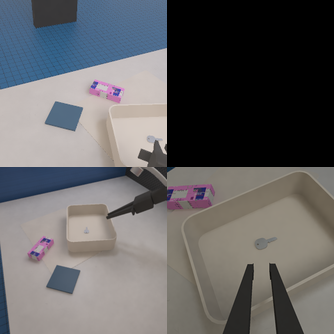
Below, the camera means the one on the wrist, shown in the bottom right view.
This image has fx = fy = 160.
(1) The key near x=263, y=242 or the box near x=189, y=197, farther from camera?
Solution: box
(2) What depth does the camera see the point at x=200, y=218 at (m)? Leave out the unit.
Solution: 0.306
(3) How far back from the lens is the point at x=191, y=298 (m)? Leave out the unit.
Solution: 0.289
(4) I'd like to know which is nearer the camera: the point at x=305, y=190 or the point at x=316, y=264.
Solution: point at x=316, y=264
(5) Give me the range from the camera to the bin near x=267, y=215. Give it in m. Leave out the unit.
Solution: 0.340
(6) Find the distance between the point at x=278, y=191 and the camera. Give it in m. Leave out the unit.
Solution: 0.330
